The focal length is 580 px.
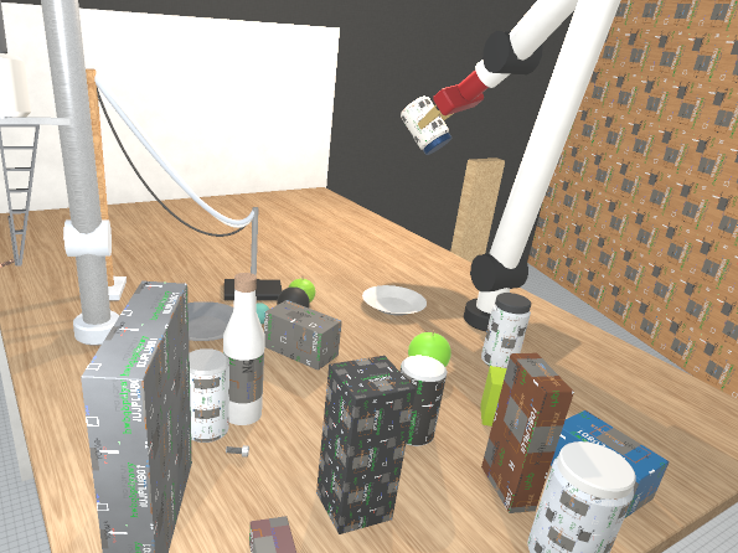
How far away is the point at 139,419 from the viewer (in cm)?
49.7

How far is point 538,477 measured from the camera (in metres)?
0.75

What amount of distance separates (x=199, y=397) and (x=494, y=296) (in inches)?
26.43

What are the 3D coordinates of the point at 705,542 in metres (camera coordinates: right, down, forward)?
(1.146, 0.912, 2.061)

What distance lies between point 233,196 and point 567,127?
117.8 centimetres

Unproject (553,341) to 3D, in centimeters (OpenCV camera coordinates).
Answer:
(37.7, 13.4, 122.9)

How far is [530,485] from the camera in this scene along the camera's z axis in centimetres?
75.1

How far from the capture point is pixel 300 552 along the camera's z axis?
0.66 m

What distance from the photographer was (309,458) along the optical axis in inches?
31.94

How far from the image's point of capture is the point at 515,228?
1.15 m

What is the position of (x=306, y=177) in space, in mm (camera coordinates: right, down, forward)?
(-223, -352, 2095)

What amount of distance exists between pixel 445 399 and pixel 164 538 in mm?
522

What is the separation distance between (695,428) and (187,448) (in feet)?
2.68

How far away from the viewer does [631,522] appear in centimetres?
78.1

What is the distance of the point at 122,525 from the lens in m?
0.55

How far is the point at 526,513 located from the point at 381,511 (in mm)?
200

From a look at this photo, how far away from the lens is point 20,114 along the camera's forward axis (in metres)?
0.45

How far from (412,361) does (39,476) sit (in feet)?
1.72
